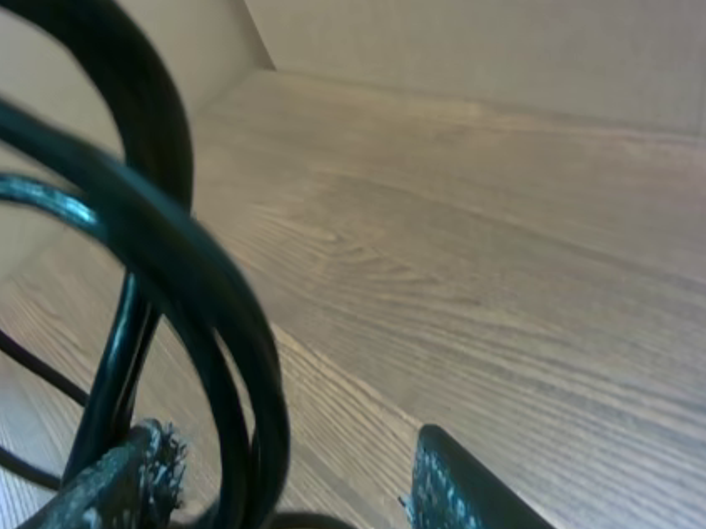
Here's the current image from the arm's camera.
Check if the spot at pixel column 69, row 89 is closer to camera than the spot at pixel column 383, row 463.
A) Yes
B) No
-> B) No
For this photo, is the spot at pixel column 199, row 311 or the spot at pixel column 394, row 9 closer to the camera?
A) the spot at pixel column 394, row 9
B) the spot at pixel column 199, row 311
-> B) the spot at pixel column 199, row 311
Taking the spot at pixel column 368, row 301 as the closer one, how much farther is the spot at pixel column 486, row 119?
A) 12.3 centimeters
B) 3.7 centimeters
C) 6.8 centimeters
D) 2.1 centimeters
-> A) 12.3 centimeters
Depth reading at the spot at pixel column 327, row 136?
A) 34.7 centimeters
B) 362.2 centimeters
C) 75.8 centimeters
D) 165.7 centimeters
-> C) 75.8 centimeters
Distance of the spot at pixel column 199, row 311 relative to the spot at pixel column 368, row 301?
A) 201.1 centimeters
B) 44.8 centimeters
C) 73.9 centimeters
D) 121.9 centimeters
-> B) 44.8 centimeters
